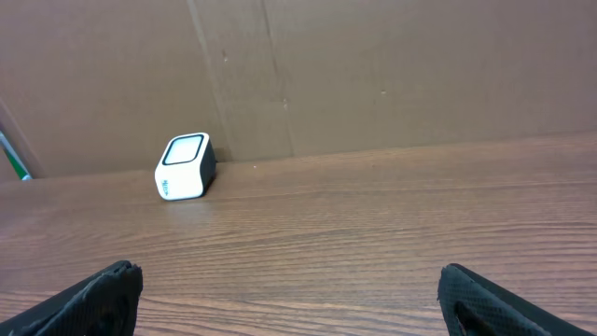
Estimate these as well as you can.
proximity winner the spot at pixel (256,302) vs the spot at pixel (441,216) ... The spot at pixel (256,302).
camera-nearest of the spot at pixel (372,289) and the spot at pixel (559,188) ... The spot at pixel (372,289).
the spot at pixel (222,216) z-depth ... 0.491 metres.
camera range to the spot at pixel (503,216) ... 0.372 metres.
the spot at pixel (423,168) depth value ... 0.512 metres.
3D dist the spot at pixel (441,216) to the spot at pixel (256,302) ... 0.256 metres.
